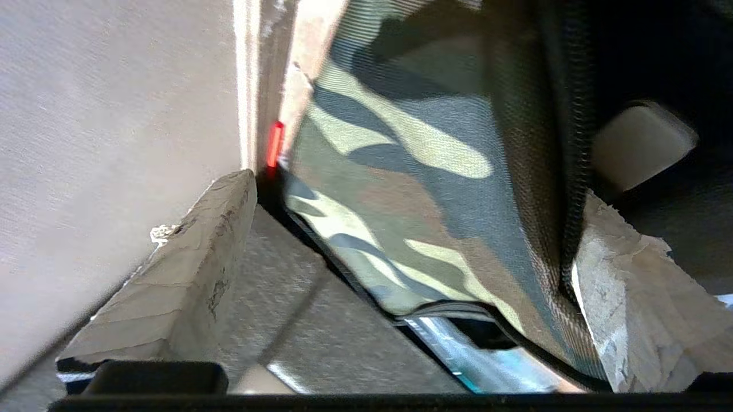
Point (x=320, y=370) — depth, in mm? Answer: 701 millimetres
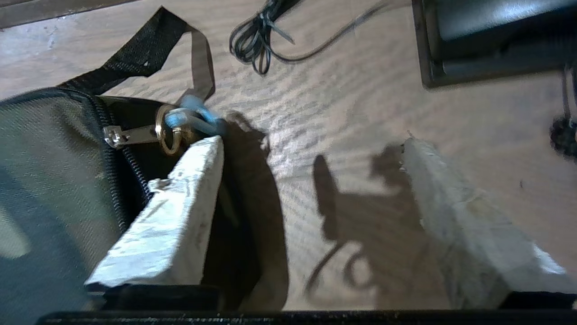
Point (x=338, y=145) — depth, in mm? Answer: 312 millimetres
